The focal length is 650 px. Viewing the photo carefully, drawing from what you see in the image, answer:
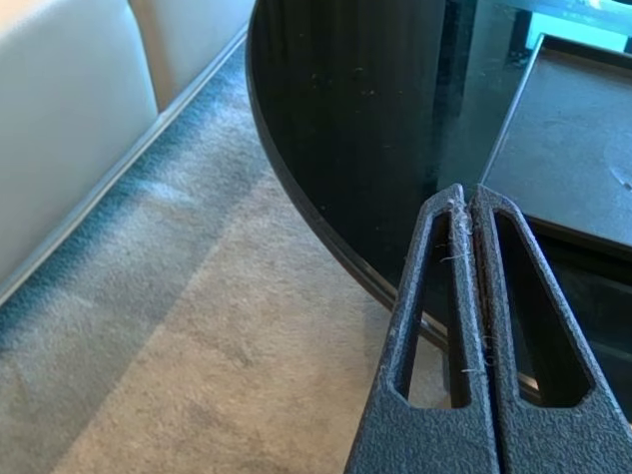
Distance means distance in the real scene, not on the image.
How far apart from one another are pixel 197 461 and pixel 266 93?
0.481 metres

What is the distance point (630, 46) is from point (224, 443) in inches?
26.11

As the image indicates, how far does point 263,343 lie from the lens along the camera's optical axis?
3.052 ft

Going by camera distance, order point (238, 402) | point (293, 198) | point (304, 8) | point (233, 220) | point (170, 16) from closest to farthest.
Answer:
point (293, 198) → point (304, 8) → point (238, 402) → point (170, 16) → point (233, 220)

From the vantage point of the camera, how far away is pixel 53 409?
2.926ft

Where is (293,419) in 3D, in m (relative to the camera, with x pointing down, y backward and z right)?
(0.237, -0.854, -0.028)

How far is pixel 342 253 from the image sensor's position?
46.4 cm

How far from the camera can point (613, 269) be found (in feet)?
1.481

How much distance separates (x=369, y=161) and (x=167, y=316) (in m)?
0.541

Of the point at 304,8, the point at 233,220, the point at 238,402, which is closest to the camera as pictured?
the point at 304,8

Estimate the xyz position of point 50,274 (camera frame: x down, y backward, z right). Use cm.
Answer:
(5.8, -104.0, -39.1)

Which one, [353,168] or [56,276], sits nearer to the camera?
[353,168]

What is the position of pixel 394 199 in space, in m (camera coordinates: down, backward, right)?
(-0.029, -0.502, 0.062)

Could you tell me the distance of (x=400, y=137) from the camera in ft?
1.794

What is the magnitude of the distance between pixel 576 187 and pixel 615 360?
0.509 ft

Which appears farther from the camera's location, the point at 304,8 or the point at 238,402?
the point at 238,402

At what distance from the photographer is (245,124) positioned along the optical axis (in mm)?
1237

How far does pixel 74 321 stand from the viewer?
981 millimetres

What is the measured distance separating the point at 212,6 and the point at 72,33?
0.298m

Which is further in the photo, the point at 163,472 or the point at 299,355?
the point at 299,355

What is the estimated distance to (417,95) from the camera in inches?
22.92

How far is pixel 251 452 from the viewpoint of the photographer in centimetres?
82.9

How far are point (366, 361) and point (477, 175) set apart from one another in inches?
17.69
